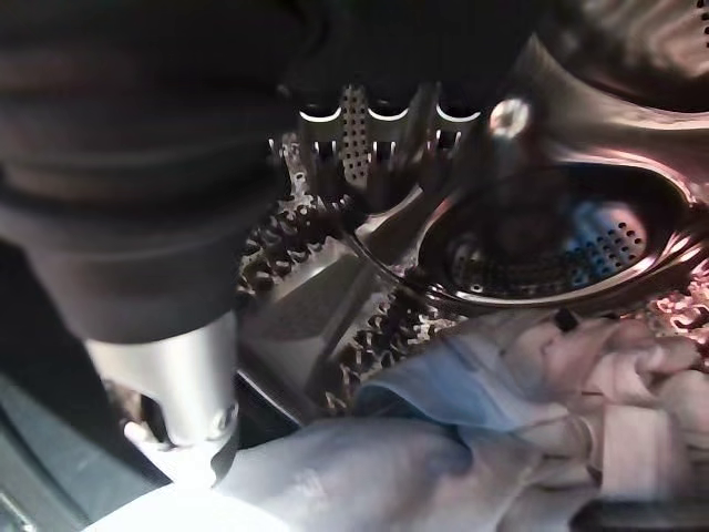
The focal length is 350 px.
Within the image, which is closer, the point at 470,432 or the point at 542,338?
the point at 470,432

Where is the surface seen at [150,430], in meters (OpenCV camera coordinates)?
(-0.040, 0.031, 0.074)

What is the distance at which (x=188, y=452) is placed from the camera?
0.259 ft

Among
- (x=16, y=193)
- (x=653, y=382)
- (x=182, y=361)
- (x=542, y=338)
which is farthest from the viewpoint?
(x=542, y=338)

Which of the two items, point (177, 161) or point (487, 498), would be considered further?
point (487, 498)

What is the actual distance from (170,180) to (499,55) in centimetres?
7.3

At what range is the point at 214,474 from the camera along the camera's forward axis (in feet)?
0.28

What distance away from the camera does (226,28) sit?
0.144ft

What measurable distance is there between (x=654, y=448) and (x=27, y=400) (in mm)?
210

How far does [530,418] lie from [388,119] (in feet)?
0.49

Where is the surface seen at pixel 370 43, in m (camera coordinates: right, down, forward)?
(0.006, -0.045, 0.066)

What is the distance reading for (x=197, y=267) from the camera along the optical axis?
0.197 feet

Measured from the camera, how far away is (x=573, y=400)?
0.559 ft

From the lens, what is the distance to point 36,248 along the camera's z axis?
0.05m

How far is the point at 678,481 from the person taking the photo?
0.422ft

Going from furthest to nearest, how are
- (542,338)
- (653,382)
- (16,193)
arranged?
(542,338)
(653,382)
(16,193)

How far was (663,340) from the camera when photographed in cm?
16.6

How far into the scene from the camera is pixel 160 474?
4.20 inches

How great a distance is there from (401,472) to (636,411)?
9.9 centimetres

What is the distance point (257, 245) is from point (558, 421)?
28.2cm

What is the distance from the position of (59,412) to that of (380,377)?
6.18 inches

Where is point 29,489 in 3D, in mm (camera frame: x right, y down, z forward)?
(-83, 56, 93)

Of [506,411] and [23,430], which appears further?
[506,411]
